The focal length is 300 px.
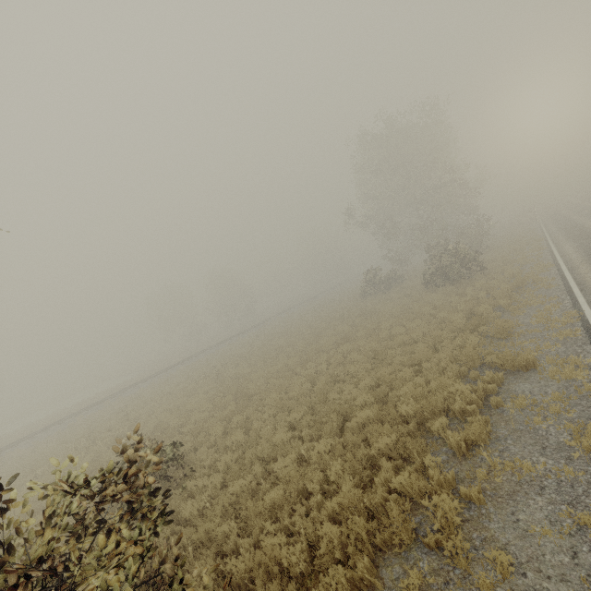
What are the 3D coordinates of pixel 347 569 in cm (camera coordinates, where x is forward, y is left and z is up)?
(475, -84, -440)

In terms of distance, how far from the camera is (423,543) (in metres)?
4.65

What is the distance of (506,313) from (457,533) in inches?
427

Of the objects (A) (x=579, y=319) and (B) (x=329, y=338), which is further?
(B) (x=329, y=338)

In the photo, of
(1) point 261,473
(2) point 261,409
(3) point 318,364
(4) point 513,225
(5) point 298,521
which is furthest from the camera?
(4) point 513,225

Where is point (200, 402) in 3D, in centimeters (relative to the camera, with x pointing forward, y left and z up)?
(1614, 517, -583)

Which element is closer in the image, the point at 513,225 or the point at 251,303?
the point at 513,225

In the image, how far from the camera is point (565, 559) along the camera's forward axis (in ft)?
12.5

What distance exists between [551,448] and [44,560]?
7973 mm

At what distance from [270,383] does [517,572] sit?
481 inches

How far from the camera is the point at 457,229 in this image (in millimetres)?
32438

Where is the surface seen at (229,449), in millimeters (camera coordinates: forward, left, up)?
(10078, 2252, -5244)

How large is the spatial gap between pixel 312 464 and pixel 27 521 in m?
5.84

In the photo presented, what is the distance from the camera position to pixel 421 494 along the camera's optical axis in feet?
17.8

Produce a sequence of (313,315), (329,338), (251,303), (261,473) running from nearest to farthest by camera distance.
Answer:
1. (261,473)
2. (329,338)
3. (313,315)
4. (251,303)

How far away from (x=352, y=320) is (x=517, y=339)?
12.6 metres

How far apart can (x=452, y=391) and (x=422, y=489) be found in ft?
10.4

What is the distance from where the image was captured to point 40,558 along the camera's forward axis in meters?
3.42

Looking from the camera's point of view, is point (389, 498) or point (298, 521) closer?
point (389, 498)

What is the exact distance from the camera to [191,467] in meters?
9.31

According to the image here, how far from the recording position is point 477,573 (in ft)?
13.2

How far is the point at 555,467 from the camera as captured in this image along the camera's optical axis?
5.09 meters
